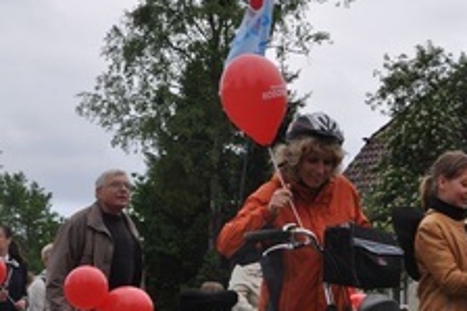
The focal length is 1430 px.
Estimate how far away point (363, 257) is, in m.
5.941
